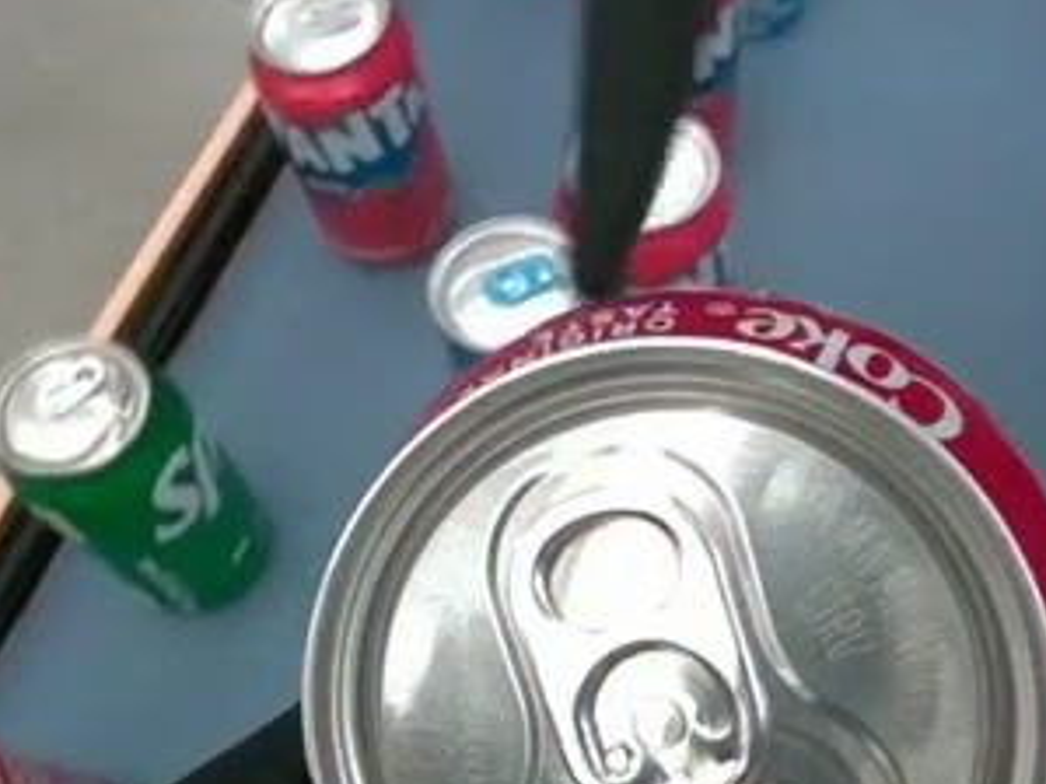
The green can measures 6 centimetres across.
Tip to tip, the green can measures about 13 centimetres.
